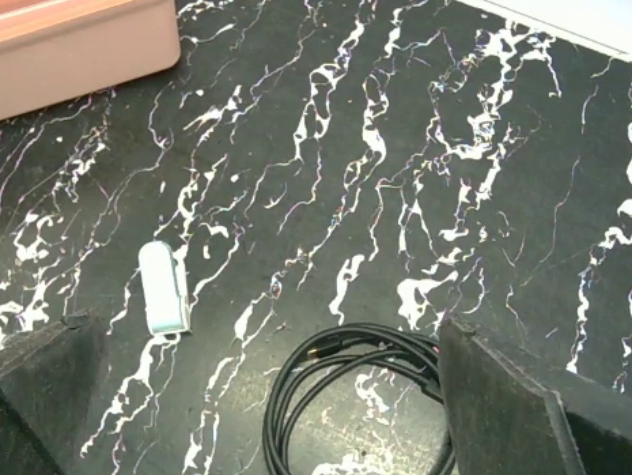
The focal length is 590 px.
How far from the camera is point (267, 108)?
51.4cm

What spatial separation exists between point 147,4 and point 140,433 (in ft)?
1.021

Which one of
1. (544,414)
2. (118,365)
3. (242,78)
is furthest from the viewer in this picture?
(242,78)

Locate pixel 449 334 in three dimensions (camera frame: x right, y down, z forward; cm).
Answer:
(3.1, 2.3, 13.8)

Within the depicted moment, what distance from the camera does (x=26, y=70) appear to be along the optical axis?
1.466 ft

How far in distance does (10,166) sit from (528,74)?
457mm

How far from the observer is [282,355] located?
436 mm

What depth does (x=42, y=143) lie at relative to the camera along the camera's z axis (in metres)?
0.496

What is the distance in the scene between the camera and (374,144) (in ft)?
1.654

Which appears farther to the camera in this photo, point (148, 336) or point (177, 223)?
point (177, 223)

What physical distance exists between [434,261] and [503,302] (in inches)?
2.39

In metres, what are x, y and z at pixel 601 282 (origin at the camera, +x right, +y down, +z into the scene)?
(0.222, 0.035, 0.464)

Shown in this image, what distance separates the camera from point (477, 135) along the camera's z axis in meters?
0.510

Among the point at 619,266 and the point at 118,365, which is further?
the point at 619,266

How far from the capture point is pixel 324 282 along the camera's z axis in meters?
0.457

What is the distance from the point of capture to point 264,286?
454 mm

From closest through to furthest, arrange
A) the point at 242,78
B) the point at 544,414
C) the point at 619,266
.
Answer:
the point at 544,414 → the point at 619,266 → the point at 242,78

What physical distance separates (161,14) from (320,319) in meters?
0.261

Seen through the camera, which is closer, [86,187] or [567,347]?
[567,347]

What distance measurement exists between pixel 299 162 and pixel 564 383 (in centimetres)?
41.3

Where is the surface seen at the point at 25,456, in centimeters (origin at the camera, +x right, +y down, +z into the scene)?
(-5.2, 3.9, 10.2)

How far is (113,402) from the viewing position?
418mm

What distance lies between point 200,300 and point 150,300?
4.8 cm
